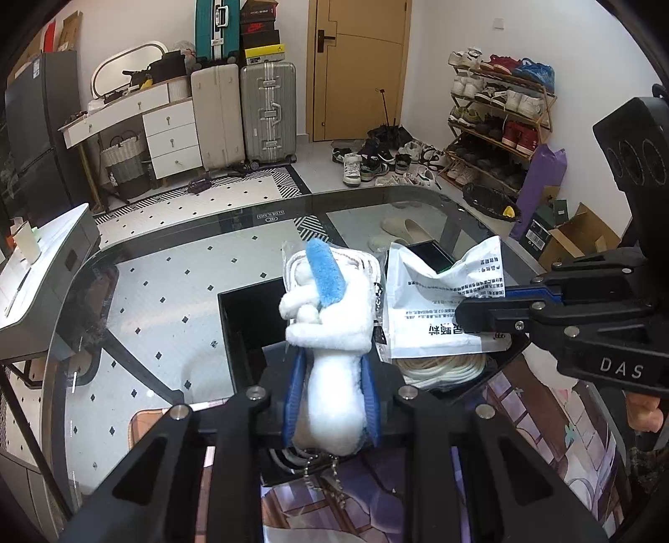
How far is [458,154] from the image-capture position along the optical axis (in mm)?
1413

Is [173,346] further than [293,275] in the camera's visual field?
Yes

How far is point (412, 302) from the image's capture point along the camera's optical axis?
0.146 meters

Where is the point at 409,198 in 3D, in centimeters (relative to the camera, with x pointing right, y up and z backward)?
(14.8, 15.4, -46.5)

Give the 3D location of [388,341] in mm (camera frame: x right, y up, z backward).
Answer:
(32, -37, -141)

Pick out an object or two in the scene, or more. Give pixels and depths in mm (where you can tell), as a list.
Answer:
- printed anime mat (542, 419)
- coiled white rope (443, 370)
- black box (243, 326): 171 mm
- shoe rack (502, 113)
- white plush toy (330, 334): 102 mm

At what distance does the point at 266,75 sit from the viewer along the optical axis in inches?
44.78

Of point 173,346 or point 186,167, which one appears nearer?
point 173,346

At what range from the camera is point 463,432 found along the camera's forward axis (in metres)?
0.062

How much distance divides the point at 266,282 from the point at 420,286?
3.76 inches

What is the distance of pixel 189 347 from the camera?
0.667 feet

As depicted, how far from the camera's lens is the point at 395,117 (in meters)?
2.071

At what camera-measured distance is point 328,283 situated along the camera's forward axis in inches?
4.70

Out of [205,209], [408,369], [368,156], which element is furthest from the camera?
[368,156]

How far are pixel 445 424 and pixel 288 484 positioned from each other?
13.3 centimetres

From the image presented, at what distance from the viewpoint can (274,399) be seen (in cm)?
7.8

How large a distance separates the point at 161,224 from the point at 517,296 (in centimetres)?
143.6

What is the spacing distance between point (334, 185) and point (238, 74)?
3.083ft
